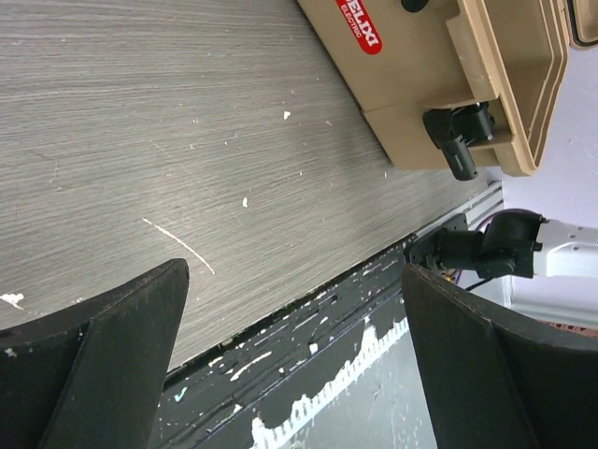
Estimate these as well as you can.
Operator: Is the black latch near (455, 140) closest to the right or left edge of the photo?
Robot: right
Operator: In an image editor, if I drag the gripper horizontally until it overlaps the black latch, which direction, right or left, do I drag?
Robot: right
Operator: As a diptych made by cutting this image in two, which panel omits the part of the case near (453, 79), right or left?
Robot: left
